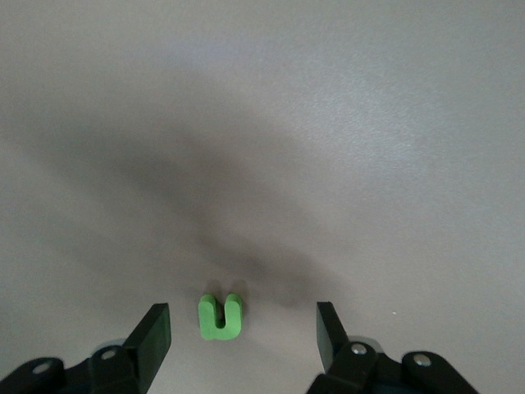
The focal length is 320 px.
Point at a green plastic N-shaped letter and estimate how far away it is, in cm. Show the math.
Location: (225, 328)
Endpoints: (199, 317), (241, 317)
Size in the image = 241 - 199 = 42 px
True size ≈ 2.3 cm
Distance = focal length · true size / size in the image = 320 · 2.3 / 42 = 17.5 cm
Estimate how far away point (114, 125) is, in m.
0.160
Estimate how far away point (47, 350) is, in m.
0.190
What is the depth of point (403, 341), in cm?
18.0
